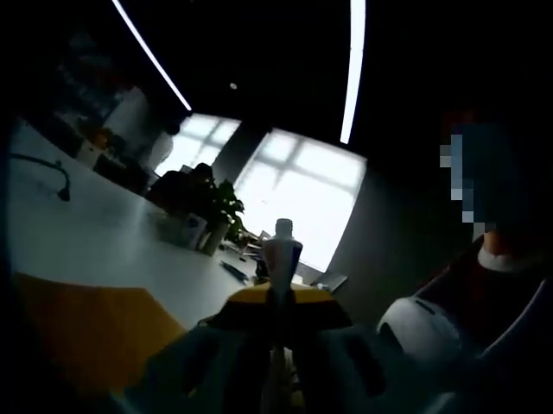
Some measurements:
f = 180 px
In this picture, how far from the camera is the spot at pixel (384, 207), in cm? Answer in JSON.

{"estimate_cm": 239}

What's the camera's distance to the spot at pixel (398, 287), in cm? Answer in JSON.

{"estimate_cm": 189}

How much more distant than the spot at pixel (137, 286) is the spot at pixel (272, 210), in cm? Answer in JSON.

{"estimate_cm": 257}

